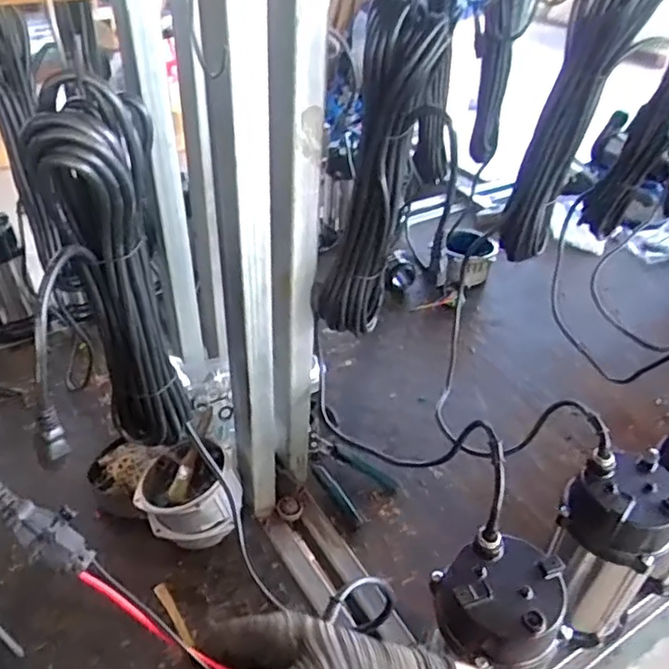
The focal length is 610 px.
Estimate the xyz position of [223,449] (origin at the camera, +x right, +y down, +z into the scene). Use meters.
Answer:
(-0.156, 0.162, 0.839)

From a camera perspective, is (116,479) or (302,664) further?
(116,479)

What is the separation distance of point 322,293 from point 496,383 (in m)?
0.57

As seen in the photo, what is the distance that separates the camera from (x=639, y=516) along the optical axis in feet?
2.19

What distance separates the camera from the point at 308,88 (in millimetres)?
577

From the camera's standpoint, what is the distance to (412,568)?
87.0cm

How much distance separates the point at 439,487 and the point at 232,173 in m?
0.64

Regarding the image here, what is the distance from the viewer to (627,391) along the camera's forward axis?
1229 mm

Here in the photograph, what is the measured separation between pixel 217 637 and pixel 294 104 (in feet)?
1.51

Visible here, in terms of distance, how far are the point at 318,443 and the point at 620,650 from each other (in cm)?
118.1

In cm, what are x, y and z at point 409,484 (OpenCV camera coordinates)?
(12.2, 24.9, 99.4)

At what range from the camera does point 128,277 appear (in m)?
0.48

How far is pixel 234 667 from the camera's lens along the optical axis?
0.39m

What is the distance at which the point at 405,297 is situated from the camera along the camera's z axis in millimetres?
1418

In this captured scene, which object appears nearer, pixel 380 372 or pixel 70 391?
pixel 70 391

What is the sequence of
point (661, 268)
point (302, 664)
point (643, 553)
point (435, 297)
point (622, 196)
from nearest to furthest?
point (302, 664) → point (643, 553) → point (622, 196) → point (435, 297) → point (661, 268)

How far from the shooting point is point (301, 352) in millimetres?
779

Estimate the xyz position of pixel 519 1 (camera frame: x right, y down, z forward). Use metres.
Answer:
(0.284, -0.512, 0.988)

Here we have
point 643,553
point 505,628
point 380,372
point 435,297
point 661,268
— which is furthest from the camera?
point 661,268

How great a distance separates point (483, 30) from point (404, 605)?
3.058ft

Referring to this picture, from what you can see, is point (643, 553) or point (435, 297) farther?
point (435, 297)

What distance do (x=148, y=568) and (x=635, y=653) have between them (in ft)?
4.62

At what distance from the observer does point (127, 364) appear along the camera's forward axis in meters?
0.54
